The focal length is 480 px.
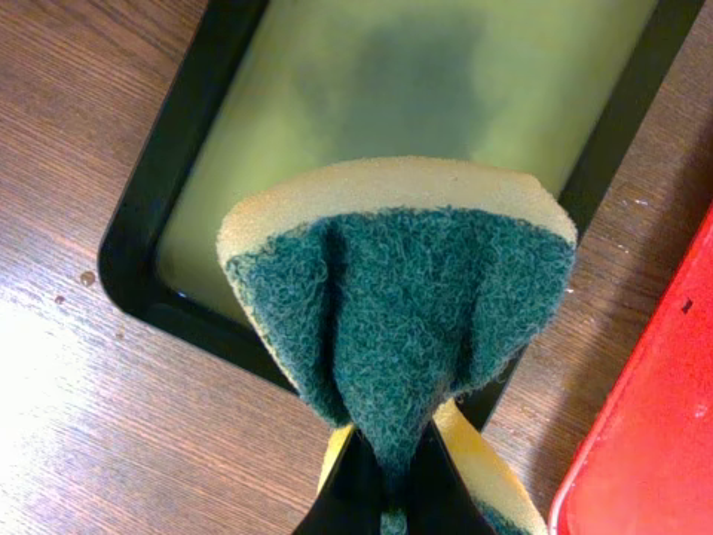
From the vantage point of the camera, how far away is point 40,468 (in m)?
0.274

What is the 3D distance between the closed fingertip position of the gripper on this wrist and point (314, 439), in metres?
0.177

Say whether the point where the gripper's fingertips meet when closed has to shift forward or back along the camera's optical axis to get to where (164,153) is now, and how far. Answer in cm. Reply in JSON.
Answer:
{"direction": "forward", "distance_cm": 12.8}

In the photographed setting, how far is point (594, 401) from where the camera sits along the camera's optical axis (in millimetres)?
244

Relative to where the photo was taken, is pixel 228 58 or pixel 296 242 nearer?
pixel 296 242

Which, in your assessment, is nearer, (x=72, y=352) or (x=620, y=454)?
(x=620, y=454)

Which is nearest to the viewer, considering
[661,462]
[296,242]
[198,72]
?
[296,242]

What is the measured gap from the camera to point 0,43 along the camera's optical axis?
0.843 feet

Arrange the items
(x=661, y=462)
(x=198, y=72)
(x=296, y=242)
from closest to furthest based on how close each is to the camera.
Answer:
(x=296, y=242)
(x=198, y=72)
(x=661, y=462)

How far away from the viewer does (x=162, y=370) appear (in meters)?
0.264

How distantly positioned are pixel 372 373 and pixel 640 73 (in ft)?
0.722

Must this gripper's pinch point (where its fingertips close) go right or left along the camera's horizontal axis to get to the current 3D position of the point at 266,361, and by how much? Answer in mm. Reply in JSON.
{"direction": "left", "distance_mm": 49}

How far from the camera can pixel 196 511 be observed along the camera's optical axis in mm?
269

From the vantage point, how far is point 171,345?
262 millimetres

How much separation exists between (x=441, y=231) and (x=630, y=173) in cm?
21.9

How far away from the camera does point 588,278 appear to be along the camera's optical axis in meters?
0.240

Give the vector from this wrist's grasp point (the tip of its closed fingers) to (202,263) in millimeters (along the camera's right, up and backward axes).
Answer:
(-85, 36, -157)

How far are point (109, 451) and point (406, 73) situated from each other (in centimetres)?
25.2

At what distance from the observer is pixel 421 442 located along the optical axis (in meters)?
0.077

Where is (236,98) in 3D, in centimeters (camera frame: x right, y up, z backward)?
(-5.9, 8.3, -24.4)

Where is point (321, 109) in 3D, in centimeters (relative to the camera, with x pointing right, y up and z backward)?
(-1.7, 7.8, -24.2)

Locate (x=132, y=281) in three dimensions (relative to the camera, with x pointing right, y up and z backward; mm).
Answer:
(-105, -7, -236)

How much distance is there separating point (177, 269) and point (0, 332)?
4.07 inches

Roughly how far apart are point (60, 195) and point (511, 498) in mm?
261

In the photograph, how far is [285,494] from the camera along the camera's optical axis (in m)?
0.263

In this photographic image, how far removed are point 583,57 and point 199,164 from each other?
0.648ft
